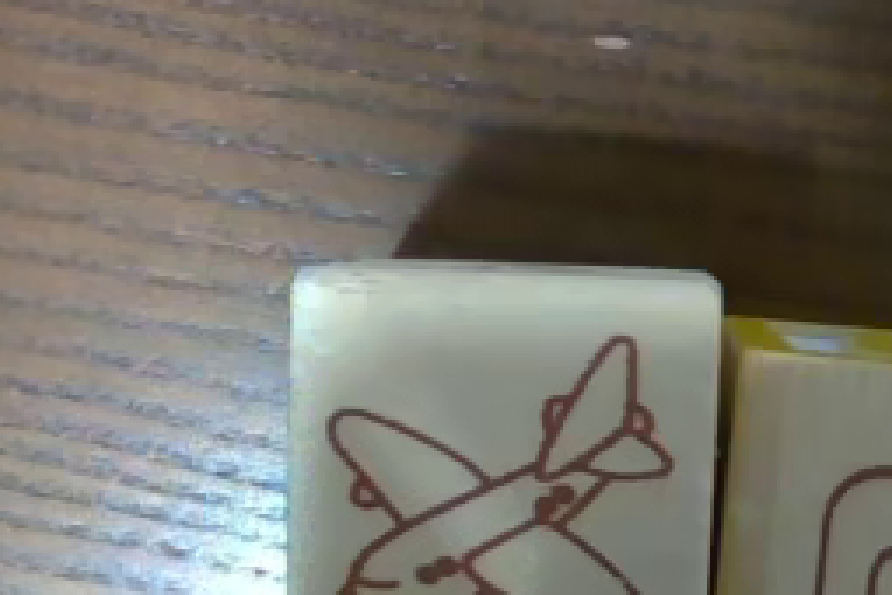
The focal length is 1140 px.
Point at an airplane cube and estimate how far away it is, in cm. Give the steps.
Location: (505, 386)
Edge pixels: (291, 468), (710, 485)
Size in pixels = √((710 - 291)² + (485 - 468)²) = 419 px
Real size ≈ 2.9 cm
Distance = focal length · real size / size in pixels = 1140 · 2.9 / 419 = 7.9 cm
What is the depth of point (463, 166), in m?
0.107
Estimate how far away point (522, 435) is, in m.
0.076
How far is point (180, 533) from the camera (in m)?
0.113
